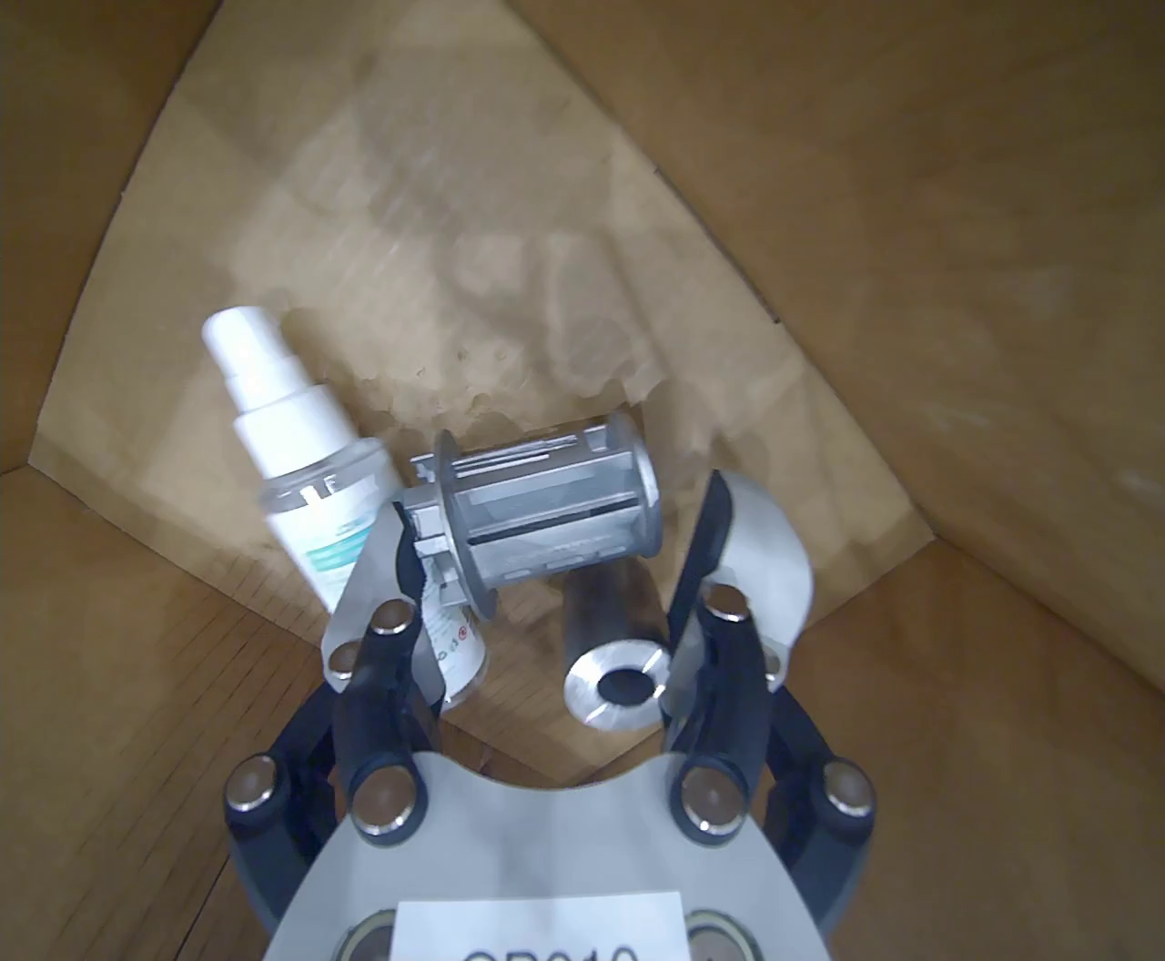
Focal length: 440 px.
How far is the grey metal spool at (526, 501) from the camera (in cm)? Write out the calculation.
Real size ≈ 5.9 cm
Endpoints: (417, 544), (648, 455)
Size in pixels = √((648 − 417)² + (544 − 455)²) = 248 px
Depth = focal length × real size ÷ size in pixels = 440 × 5.9 ÷ 248 = 10.5 cm
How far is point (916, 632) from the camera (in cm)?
15.9
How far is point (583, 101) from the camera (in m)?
0.116
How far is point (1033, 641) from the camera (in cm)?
12.9
